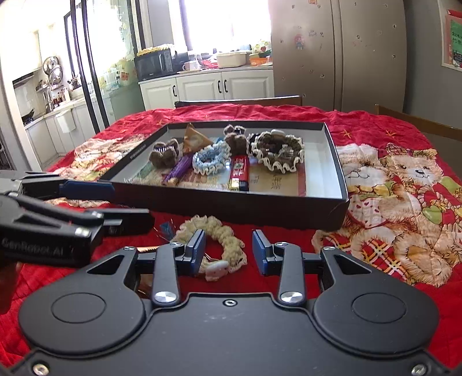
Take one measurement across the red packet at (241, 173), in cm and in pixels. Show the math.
True span ≈ 2.3 cm
Opposite edges: (230, 173), (248, 173)
Apparent span = 248 - 230 = 18 px
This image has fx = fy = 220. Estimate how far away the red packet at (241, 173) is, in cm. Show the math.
Distance from the camera = focal length · true span / apparent span = 220 · 2.3 / 18 = 28.1 cm
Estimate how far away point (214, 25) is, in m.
1.786
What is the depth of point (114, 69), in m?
1.739
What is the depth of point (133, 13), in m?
1.641
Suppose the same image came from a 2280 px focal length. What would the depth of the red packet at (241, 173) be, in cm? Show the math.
Distance from the camera = focal length · true span / apparent span = 2280 · 2.3 / 18 = 291.3 cm
